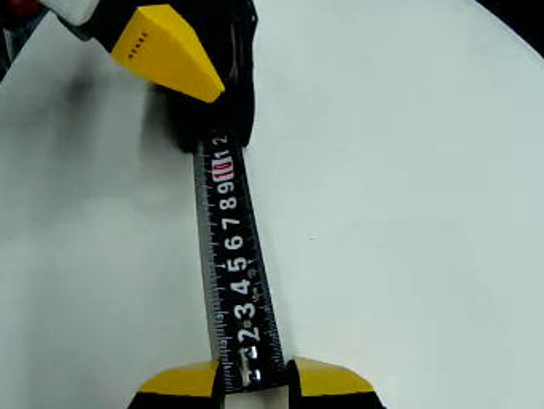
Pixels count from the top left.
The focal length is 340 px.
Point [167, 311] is 0.0 cm above the table.
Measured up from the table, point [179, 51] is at 6.8 cm.
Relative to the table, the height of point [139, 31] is 7.7 cm.
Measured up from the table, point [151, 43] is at 7.1 cm.
